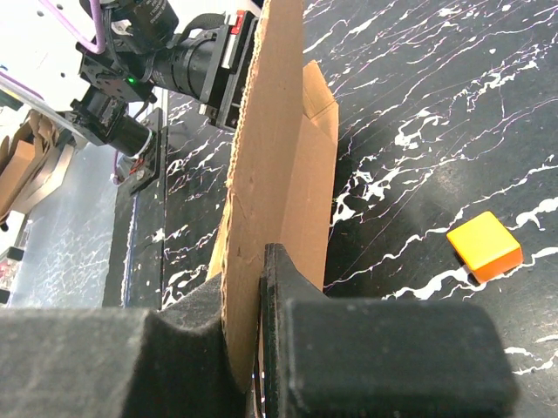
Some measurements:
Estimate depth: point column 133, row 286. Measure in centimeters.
45.5

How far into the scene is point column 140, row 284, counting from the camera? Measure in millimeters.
448

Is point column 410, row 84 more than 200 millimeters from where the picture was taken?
Yes

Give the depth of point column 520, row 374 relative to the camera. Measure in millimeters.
187

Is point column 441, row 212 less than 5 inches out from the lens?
No

